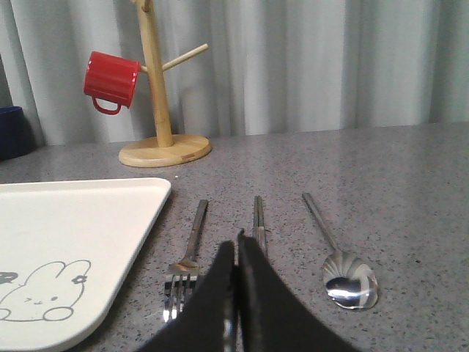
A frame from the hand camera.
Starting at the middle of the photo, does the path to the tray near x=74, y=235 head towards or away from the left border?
Towards.
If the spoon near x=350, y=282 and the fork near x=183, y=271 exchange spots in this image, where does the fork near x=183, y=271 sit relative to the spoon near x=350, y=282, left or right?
Right.
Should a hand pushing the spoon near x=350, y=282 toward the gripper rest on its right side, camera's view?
Yes.
